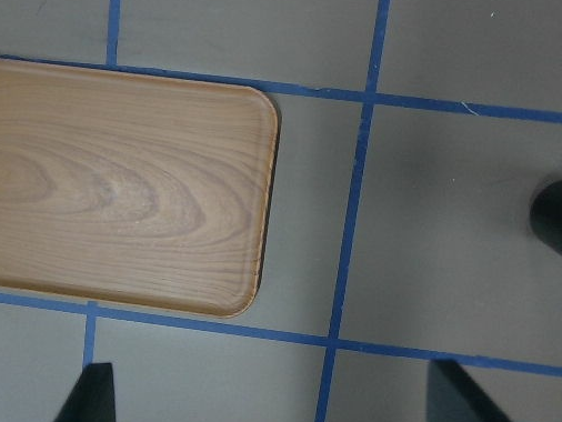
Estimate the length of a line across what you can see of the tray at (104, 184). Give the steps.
Real size ≈ 22.3 cm
Edge pixels: (92, 296), (120, 74)
Size in the image = sqrt((120 - 92)^2 + (296 - 74)^2) = 224 px
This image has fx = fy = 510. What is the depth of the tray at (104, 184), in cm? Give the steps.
Depth = focal length * real size / size in the image = 510 * 22.3 / 224 = 50.8 cm
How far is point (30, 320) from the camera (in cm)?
53.0
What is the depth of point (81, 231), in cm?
51.1
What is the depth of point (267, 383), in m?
0.523
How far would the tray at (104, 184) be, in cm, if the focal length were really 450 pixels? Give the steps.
Depth = focal length * real size / size in the image = 450 * 22.3 / 224 = 44.8 cm
